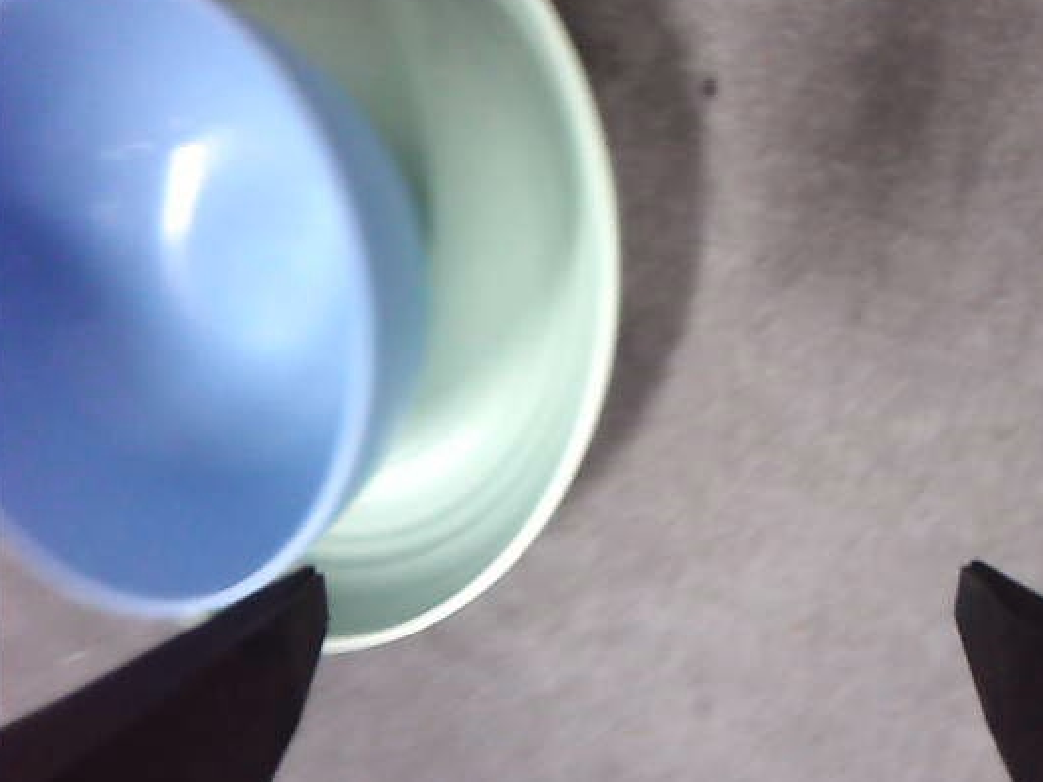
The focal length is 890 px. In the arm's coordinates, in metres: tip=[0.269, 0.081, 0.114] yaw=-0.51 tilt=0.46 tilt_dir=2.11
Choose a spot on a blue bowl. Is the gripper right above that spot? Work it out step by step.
Blue bowl: pixel (161, 286)
Where the gripper would land: (797, 454)
Error right in the image ≈ -0.168 m
Error up in the image ≈ 0.034 m
Image right, in the arm's axes = (cos(yaw), sin(yaw)) = (cos(-0.51), sin(-0.51)) = (0.873, -0.488)
Image up, in the arm's axes = (-sin(yaw), cos(yaw)) = (0.488, 0.873)
Move = error right * image right + error up * image up = -0.168 * (0.873, -0.488) + 0.034 * (0.488, 0.873) = (-0.130, 0.112) m
Goal = tip + move = (0.269, 0.081) + (-0.130, 0.112) = (0.139, 0.193) m
Length of the move = sqrt((-0.130)^2 + 0.112^2) = 0.172 m
Lined up (within 0.02 m)? 0.172 >= 0.02, so no
